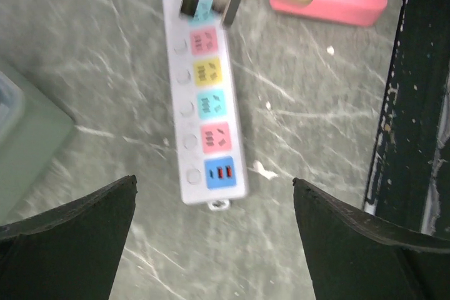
With the camera looking straight north, which compass direction, east or west, leads from the pink adapter toward the white power strip?
Answer:
west
To shift the view from the white power strip toward the pink adapter, should the camera pan right or left?
Answer:
right
